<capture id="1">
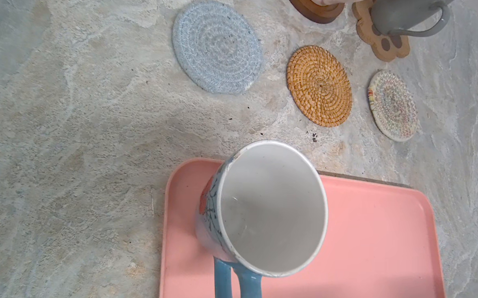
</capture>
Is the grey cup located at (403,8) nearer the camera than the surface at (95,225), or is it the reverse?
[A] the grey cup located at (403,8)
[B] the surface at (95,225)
B

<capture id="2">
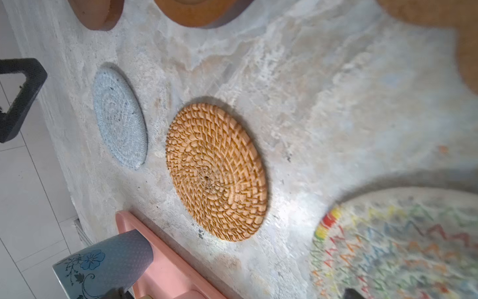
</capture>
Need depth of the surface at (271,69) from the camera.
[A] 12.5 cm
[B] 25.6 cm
A

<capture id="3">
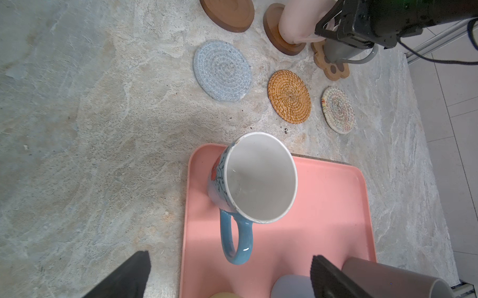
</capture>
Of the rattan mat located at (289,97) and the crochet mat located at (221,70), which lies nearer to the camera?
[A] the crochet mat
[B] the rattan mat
A

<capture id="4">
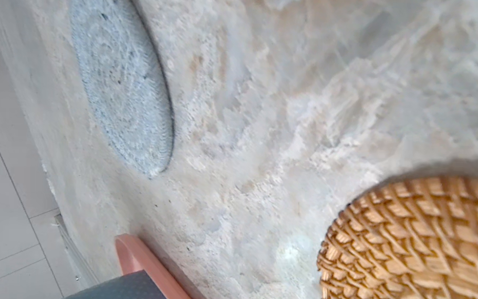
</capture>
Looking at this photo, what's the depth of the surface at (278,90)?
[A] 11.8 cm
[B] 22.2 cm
A

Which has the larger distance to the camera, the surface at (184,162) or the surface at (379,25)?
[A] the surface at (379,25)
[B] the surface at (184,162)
B

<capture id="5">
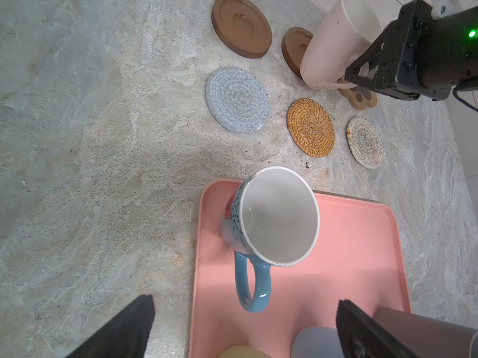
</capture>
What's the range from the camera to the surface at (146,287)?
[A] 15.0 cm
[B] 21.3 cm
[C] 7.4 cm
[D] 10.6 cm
B

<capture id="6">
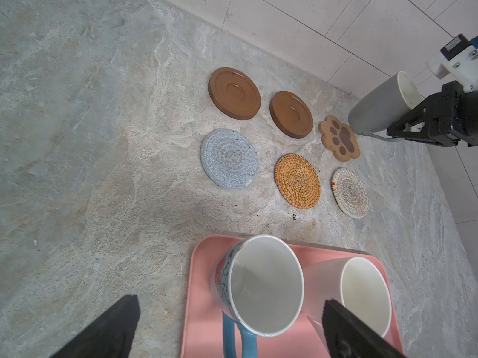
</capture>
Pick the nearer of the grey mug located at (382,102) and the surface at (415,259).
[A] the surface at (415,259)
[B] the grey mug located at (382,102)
B

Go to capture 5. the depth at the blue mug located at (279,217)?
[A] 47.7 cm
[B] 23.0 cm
B

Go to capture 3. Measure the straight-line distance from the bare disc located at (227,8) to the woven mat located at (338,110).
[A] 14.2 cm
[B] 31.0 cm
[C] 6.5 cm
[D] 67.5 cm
B

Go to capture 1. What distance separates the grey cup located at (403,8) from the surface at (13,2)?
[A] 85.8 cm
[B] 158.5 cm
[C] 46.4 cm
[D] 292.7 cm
C

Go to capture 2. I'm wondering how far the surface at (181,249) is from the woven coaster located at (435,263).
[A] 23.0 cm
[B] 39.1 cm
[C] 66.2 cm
A

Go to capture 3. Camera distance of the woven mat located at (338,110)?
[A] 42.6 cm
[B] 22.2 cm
A

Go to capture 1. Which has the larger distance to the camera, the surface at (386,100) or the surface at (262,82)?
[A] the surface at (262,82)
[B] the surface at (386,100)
B

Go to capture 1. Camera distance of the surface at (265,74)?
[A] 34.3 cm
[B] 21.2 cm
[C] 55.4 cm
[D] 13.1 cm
A

